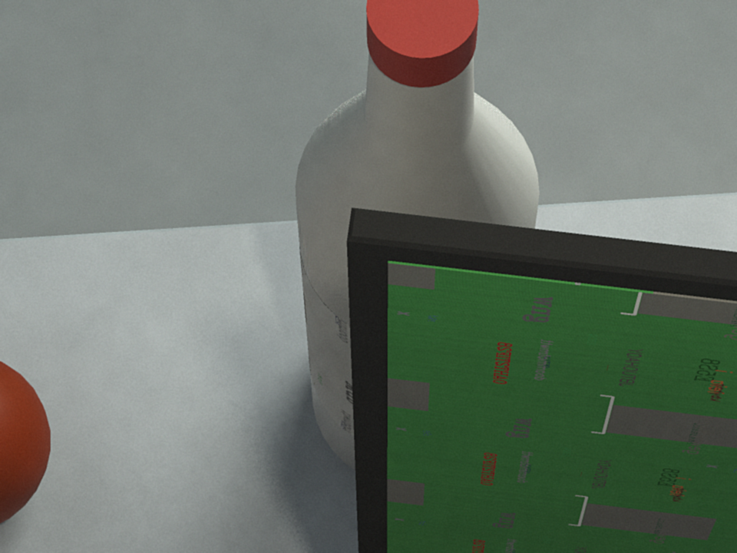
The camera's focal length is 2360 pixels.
<question>Is the surface at [681, 358] in front of the surface at [25, 386], as seen from the camera? Write 1 for yes and 0 for no.</question>
<answer>1</answer>
<question>How long would a straight line from the surface at [375, 449] to the surface at [516, 10] be? No need to be exact.</question>
<answer>Approx. 1.41 m.</answer>
<question>I need to know: is the surface at [516, 10] nearer the camera than the surface at [575, 216] is? Write 1 for yes and 0 for no.</question>
<answer>0</answer>
<question>Tell me the distance from the viewpoint to the surface at [456, 109]. No need to be exact.</question>
<answer>Approx. 0.66 m.</answer>
<question>If you measured from the camera, would the surface at [375, 449] or the surface at [333, 21] be closer?</question>
<answer>The surface at [375, 449].</answer>
